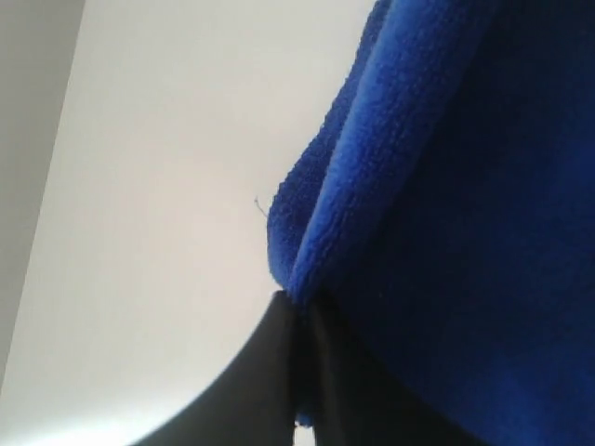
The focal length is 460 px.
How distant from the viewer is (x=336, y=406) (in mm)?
69

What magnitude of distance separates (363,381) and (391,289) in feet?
0.18

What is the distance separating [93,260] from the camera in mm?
301

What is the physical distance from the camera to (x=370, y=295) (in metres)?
0.12

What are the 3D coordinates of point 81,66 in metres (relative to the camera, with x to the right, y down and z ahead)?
(-0.158, -0.100, 0.340)

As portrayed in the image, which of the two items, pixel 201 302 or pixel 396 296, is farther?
pixel 201 302

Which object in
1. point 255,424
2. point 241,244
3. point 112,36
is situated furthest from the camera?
point 112,36

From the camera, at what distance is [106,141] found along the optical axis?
0.992 feet

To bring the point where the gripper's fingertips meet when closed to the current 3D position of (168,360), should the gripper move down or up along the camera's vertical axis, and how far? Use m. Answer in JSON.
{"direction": "down", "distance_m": 0.048}

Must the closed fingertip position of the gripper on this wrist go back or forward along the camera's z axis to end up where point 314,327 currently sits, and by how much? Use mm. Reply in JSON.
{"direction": "back", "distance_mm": 24}

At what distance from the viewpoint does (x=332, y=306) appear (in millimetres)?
104

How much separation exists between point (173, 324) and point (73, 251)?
132mm

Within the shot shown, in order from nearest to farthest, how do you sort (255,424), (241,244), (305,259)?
(255,424), (305,259), (241,244)

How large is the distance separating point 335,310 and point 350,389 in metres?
0.03

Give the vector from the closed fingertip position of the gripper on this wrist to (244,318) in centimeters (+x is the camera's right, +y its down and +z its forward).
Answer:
(-2.4, 1.8, 7.7)

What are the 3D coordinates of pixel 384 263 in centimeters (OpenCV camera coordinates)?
(2.5, 1.7, 12.7)

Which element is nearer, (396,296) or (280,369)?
(280,369)

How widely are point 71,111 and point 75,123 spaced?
0.01m

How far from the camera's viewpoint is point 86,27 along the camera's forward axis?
33.8cm

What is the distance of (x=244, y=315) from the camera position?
19.7 cm

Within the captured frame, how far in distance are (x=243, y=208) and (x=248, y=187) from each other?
0.01 meters

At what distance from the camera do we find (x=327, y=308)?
0.338ft

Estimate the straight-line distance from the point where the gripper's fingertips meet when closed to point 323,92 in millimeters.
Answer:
92

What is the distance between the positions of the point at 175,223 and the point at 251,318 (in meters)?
0.07

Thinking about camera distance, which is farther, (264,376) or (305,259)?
(305,259)

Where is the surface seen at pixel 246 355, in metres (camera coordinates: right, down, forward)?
(-0.009, 0.028, 0.085)

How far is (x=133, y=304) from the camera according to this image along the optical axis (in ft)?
0.86
